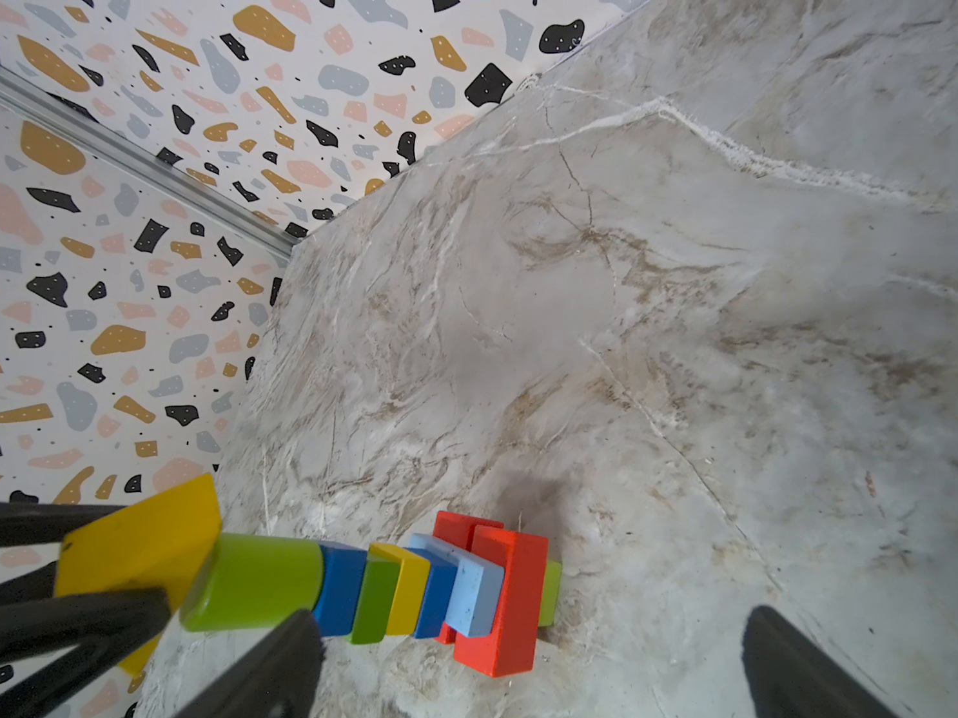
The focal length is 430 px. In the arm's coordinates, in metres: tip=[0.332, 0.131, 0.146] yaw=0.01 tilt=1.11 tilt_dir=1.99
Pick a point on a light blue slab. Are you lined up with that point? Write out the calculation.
Light blue slab: pixel (479, 575)
Going straight down, the gripper lands at: (722, 631)
Offset right in the image ≈ -0.086 m
Offset up in the image ≈ 0.022 m
Image right, in the arm's axes = (cos(yaw), sin(yaw)) = (cos(0.01), sin(0.01)) = (1.000, 0.010)
Image up, in the arm's axes = (-sin(yaw), cos(yaw)) = (-0.010, 1.000)
Move = offset right × image right + offset up × image up = -0.086 × (1.000, 0.010) + 0.022 × (-0.010, 1.000) = (-0.086, 0.021) m
Goal = tip + move = (0.332, 0.131) + (-0.086, 0.021) = (0.246, 0.152) m
Distance to move = √((-0.086)² + 0.021²) = 0.089 m
Lined up (within 0.02 m)? 0.089 ≥ 0.02, so no
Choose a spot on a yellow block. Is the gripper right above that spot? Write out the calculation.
Yellow block: pixel (415, 568)
Going straight down, the gripper lands at: (722, 631)
Offset right in the image ≈ -0.103 m
Offset up in the image ≈ 0.025 m
Image right, in the arm's axes = (cos(yaw), sin(yaw)) = (cos(0.01), sin(0.01)) = (1.000, 0.010)
Image up, in the arm's axes = (-sin(yaw), cos(yaw)) = (-0.010, 1.000)
Move = offset right × image right + offset up × image up = -0.103 × (1.000, 0.010) + 0.025 × (-0.010, 1.000) = (-0.103, 0.024) m
Goal = tip + move = (0.332, 0.131) + (-0.103, 0.024) = (0.229, 0.155) m
Distance to move = √((-0.103)² + 0.024²) = 0.106 m
Lined up (within 0.02 m)? 0.106 ≥ 0.02, so no
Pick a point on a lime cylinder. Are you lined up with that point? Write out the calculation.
Lime cylinder: pixel (260, 575)
Going straight down, the gripper lands at: (722, 631)
Offset right in the image ≈ -0.109 m
Offset up in the image ≈ 0.017 m
Image right, in the arm's axes = (cos(yaw), sin(yaw)) = (cos(0.01), sin(0.01)) = (1.000, 0.010)
Image up, in the arm's axes = (-sin(yaw), cos(yaw)) = (-0.010, 1.000)
Move = offset right × image right + offset up × image up = -0.109 × (1.000, 0.010) + 0.017 × (-0.010, 1.000) = (-0.109, 0.016) m
Goal = tip + move = (0.332, 0.131) + (-0.109, 0.016) = (0.223, 0.147) m
Distance to move = √((-0.109)² + 0.016²) = 0.110 m
Lined up (within 0.02 m)? 0.110 ≥ 0.02, so no
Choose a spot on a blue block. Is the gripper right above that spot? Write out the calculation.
Blue block: pixel (342, 559)
Going straight down, the gripper lands at: (722, 631)
Offset right in the image ≈ -0.106 m
Offset up in the image ≈ 0.025 m
Image right, in the arm's axes = (cos(yaw), sin(yaw)) = (cos(0.01), sin(0.01)) = (1.000, 0.010)
Image up, in the arm's axes = (-sin(yaw), cos(yaw)) = (-0.010, 1.000)
Move = offset right × image right + offset up × image up = -0.106 × (1.000, 0.010) + 0.025 × (-0.010, 1.000) = (-0.106, 0.024) m
Goal = tip + move = (0.332, 0.131) + (-0.106, 0.024) = (0.226, 0.155) m
Distance to move = √((-0.106)² + 0.024²) = 0.109 m
Lined up (within 0.02 m)? 0.109 ≥ 0.02, so no
